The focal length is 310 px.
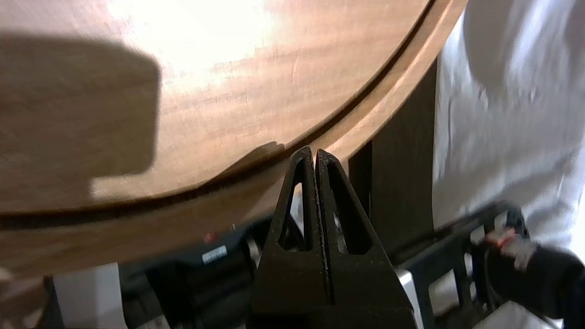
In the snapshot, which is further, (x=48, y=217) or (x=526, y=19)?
(x=526, y=19)

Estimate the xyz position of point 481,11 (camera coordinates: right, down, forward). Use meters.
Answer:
(0.268, -0.217, 0.444)

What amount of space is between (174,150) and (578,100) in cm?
55.7

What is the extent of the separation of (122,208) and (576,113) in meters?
0.58

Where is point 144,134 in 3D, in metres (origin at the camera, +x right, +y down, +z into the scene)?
(-0.053, -0.011, 0.111)

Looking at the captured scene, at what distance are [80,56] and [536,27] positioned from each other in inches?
21.48

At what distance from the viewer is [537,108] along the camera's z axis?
0.47 m

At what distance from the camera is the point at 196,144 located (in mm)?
122

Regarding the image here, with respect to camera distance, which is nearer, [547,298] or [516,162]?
[547,298]

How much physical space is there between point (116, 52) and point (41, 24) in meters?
0.02

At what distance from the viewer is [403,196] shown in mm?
697

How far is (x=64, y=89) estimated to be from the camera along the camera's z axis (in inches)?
3.72

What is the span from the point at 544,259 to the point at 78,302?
63.3cm

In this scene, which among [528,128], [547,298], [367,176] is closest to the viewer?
[547,298]

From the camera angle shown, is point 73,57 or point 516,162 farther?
point 516,162

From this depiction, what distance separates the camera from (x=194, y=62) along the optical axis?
0.11 m

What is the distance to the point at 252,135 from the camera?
13.2 cm

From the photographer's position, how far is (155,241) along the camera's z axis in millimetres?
122

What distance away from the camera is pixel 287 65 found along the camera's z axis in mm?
131

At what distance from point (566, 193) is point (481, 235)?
0.19 metres

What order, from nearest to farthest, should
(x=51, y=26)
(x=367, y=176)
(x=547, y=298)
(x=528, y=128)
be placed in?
(x=51, y=26)
(x=547, y=298)
(x=528, y=128)
(x=367, y=176)

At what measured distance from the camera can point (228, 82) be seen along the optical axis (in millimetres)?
120

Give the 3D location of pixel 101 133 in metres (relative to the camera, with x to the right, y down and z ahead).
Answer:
(-0.065, -0.011, 0.104)
